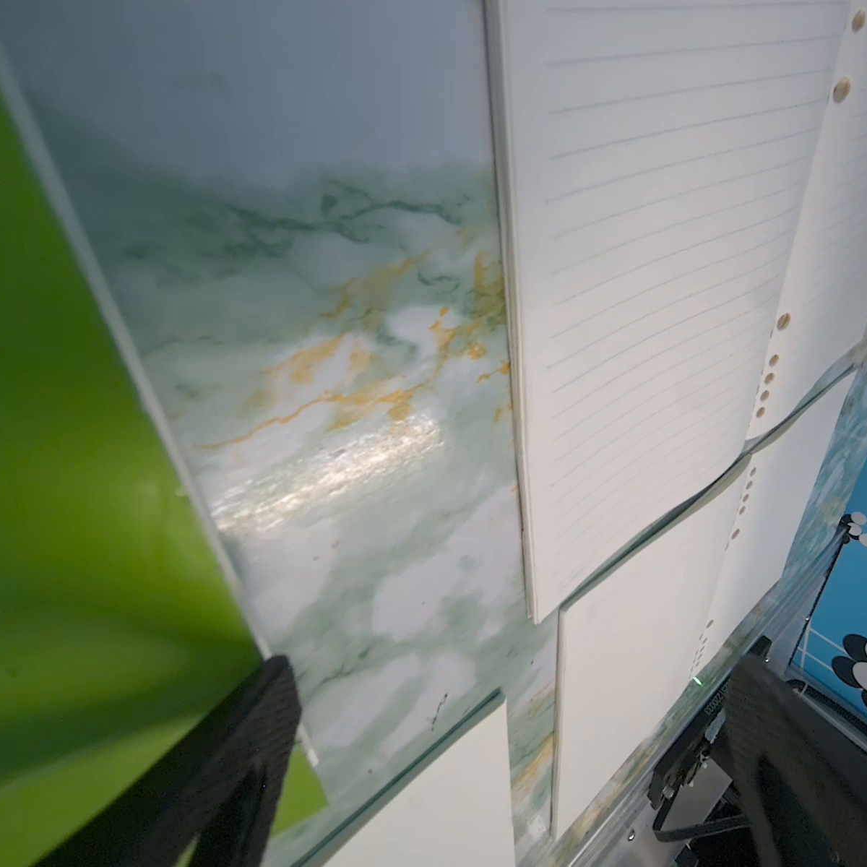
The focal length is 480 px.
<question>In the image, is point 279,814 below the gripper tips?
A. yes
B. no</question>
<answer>A</answer>
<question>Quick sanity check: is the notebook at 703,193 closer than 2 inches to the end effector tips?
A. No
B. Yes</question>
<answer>A</answer>
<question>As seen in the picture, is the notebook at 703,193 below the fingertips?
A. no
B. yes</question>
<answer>A</answer>
